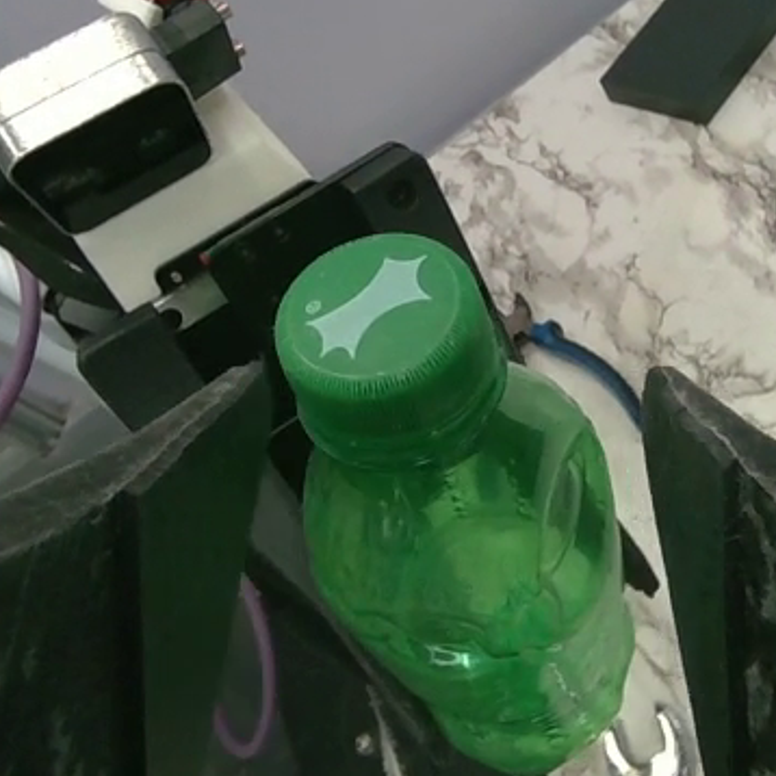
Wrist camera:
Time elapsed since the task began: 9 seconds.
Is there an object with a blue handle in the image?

Yes, an object with a blue handle is visible.

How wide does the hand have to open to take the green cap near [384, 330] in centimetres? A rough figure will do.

3

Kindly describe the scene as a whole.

A translucent green bottle stands between two dark gripper jaws in the foreground. Behind it are black and silver mechanical parts, including a metallic housing with a dark front, and purple cable-like loops are visible on the left. A white marble-patterned surface on the right holds a blue-handled tool and a dark rectangular object.

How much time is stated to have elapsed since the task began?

9 seconds.

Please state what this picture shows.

The picture shows a green plastic bottle with a cap positioned between the dark jaws of a gripper, with mechanical equipment and a marble-patterned surface behind it.

